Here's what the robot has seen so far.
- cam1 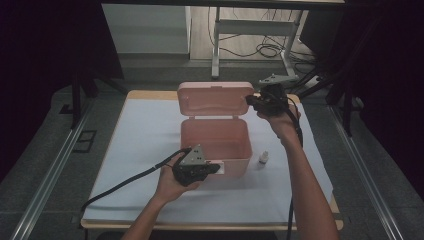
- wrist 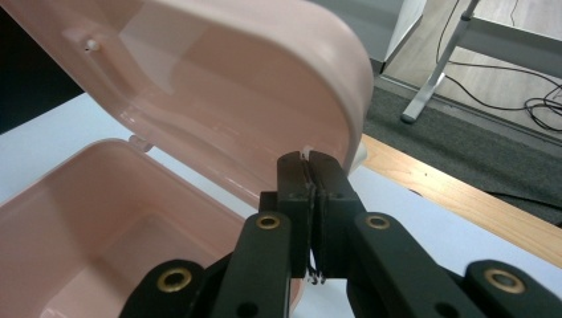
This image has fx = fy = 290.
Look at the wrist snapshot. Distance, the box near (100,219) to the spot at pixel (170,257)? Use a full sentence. The real-world distance between the box near (100,219) and the spot at pixel (170,257) is approximately 8 centimetres.
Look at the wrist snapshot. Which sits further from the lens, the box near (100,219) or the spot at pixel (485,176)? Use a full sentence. Between the spot at pixel (485,176) and the box near (100,219), the object deeper in the scene is the spot at pixel (485,176).
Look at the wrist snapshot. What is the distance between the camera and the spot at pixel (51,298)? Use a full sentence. The picture puts the spot at pixel (51,298) at a depth of 28 centimetres.
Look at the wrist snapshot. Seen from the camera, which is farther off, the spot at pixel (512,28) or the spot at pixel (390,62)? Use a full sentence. Between the spot at pixel (390,62) and the spot at pixel (512,28), the one that lies farther from the camera is the spot at pixel (390,62).
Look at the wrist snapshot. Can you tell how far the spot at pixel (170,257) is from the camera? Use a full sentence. Relative to the camera, the spot at pixel (170,257) sits at a depth of 31 centimetres.
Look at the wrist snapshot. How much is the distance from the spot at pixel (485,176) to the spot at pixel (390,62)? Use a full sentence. In the real scene, the spot at pixel (485,176) and the spot at pixel (390,62) are separated by 85 centimetres, point to point.
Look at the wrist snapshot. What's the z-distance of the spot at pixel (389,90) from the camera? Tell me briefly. The depth of the spot at pixel (389,90) is 155 centimetres.
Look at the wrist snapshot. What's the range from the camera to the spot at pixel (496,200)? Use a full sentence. The spot at pixel (496,200) is at a depth of 40 centimetres.
